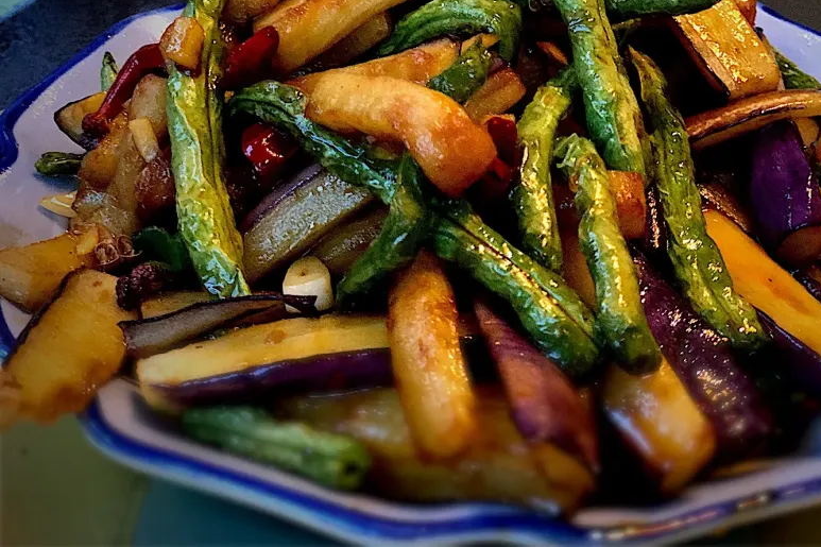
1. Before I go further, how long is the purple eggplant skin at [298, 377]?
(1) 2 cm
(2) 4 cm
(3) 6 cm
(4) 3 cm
3
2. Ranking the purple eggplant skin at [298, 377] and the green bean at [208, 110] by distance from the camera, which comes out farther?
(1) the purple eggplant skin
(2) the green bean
2
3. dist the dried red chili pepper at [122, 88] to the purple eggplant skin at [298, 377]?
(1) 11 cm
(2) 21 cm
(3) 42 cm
1
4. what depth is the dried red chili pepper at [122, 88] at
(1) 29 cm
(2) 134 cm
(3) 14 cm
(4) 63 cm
1
